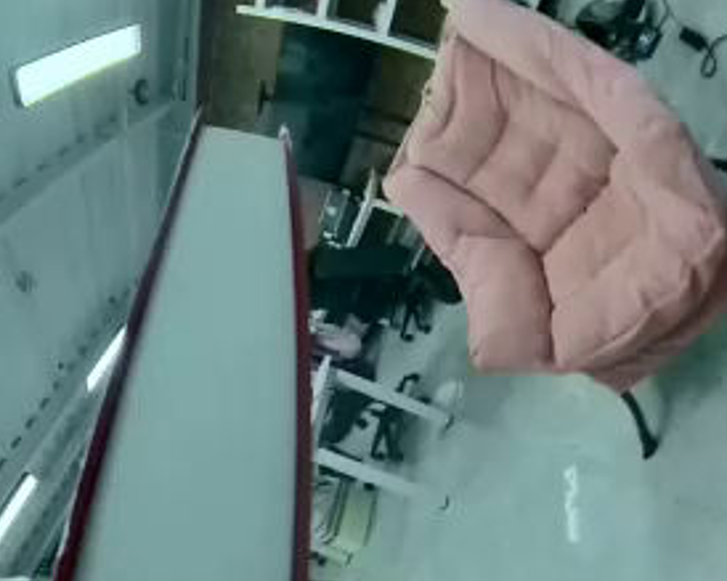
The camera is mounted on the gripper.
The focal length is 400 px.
camera-to-surface at (210, 43) distance: 3.13 m
3D distance between the surface at (3, 301) and the surface at (210, 43): 2.70 m
the surface at (49, 189) range from camera: 1.94 m
range offset the surface at (240, 75) behind the surface at (3, 301): 1.44 m
depth to the surface at (200, 494): 0.07 m
the surface at (1, 489) depth value: 1.93 m
camera range to the surface at (378, 425): 2.82 m
